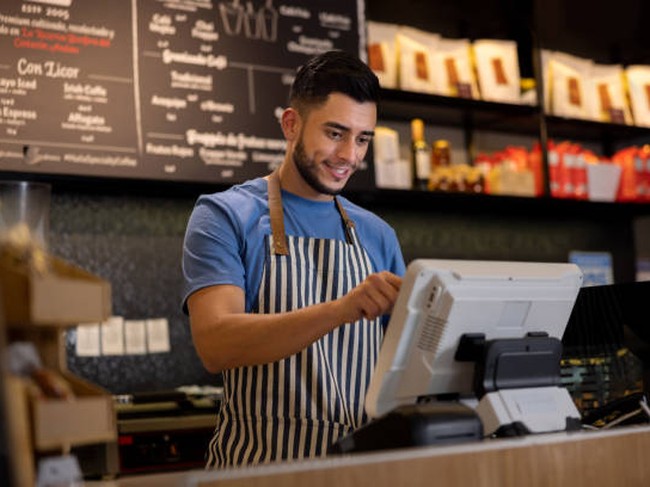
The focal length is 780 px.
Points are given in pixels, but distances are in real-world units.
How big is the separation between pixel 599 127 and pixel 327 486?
3307 millimetres

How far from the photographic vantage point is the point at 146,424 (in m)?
2.63

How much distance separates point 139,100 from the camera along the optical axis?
2827 mm

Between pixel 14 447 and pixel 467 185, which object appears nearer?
pixel 14 447

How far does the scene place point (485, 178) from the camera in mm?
3579

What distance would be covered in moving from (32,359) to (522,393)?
2.75ft

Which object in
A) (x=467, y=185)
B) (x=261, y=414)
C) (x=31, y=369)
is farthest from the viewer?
(x=467, y=185)

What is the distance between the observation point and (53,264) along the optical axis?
3.08 feet

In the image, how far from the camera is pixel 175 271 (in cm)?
321

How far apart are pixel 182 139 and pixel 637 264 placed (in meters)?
2.65

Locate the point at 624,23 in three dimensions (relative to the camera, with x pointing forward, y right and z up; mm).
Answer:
(4124, 1587, 1169)

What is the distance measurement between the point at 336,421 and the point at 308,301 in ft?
0.95

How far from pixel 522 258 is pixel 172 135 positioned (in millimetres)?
2020

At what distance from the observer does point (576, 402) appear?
1.81 metres

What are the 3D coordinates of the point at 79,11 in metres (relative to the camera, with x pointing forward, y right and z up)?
(2.77, -0.86, 0.82)

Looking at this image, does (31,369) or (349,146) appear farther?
(349,146)

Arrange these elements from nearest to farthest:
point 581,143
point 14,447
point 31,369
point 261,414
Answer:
1. point 14,447
2. point 31,369
3. point 261,414
4. point 581,143

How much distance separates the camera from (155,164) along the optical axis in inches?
111

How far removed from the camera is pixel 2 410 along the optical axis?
0.75 m

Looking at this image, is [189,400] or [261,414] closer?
[261,414]

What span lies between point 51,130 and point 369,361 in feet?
4.79

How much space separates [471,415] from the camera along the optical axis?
1266 mm

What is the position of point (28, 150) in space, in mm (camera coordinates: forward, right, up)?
(2608, -982, 306)
